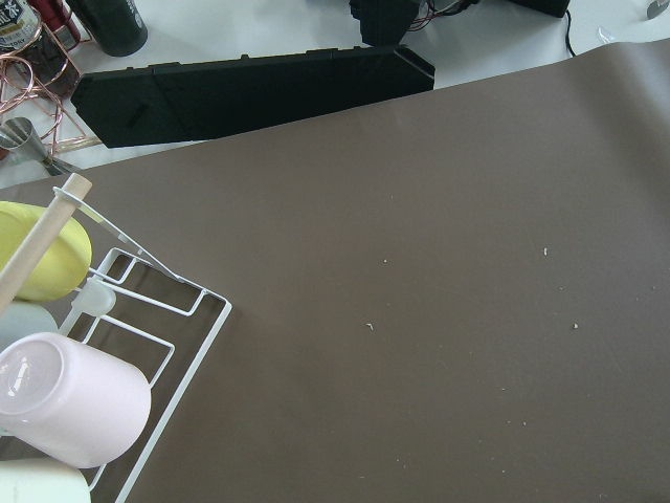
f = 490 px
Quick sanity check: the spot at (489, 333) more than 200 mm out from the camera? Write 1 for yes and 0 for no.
1
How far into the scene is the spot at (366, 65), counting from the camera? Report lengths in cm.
49.7
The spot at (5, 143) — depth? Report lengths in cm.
52.5
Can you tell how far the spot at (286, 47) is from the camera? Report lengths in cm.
68.9
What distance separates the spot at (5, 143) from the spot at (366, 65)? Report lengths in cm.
39.7
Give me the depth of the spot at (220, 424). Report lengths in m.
0.412
